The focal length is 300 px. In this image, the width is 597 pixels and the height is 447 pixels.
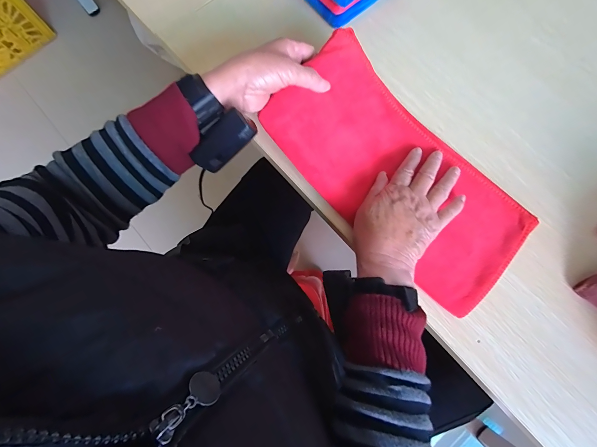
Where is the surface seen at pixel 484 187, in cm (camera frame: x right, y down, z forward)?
(22.7, -4.4, 36.4)

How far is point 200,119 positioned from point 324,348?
0.279m

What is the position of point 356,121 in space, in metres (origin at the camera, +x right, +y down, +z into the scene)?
(0.070, -0.123, 0.359)

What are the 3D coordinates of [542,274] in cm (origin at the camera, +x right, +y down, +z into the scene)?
(29.2, 6.1, 35.7)

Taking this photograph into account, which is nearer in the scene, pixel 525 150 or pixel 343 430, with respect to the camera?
pixel 343 430

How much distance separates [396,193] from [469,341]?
18.6cm

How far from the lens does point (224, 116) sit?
0.290 meters

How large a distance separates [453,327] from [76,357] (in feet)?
1.135

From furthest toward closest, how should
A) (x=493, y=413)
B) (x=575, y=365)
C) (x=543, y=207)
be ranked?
(x=493, y=413) > (x=543, y=207) > (x=575, y=365)

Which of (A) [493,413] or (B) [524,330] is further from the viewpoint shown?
(A) [493,413]

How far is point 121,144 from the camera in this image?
0.285 meters

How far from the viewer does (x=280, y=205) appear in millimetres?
581

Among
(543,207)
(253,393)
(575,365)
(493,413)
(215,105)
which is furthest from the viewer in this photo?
(493,413)

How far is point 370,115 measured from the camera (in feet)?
1.194

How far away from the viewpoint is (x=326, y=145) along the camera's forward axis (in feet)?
1.142

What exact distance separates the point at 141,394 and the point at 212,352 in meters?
0.042

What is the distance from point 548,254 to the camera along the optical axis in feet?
1.190

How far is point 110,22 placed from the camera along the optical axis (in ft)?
4.835

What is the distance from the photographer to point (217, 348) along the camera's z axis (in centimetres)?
17.2

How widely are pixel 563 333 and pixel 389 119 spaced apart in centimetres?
31.5

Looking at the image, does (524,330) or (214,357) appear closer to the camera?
(214,357)

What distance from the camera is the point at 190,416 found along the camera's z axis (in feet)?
0.447

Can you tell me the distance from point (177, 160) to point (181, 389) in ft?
0.819
